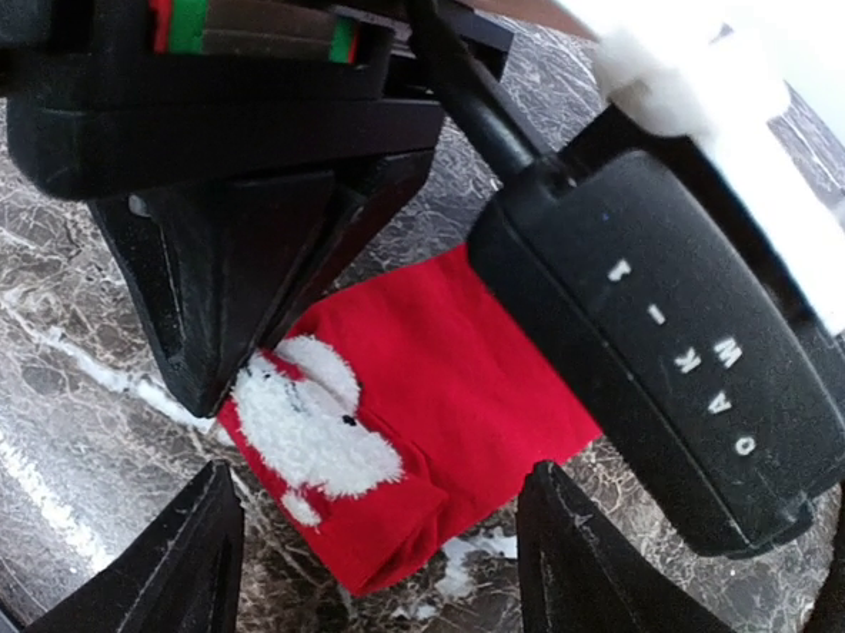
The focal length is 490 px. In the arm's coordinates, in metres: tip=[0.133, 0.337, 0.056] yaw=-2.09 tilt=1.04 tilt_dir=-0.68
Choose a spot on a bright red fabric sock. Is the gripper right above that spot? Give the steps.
Bright red fabric sock: pixel (403, 415)
Spot straight below the gripper: (369, 468)
Error right in the image ≈ 0.019 m
Error up in the image ≈ 0.017 m
Image right, in the arm's axes = (cos(yaw), sin(yaw)) = (cos(-2.09), sin(-2.09)) = (-0.496, -0.868)
Image up, in the arm's axes = (-sin(yaw), cos(yaw)) = (0.868, -0.496)
Move = error right × image right + error up × image up = 0.019 × (-0.496, -0.868) + 0.017 × (0.868, -0.496) = (0.005, -0.025) m
New position = tip + move = (0.133, 0.337) + (0.005, -0.025) = (0.138, 0.312) m
Length of the move = √(0.005² + (-0.025)²) = 0.025 m
Lined up (within 0.02 m)? 0.025 ≥ 0.02, so no
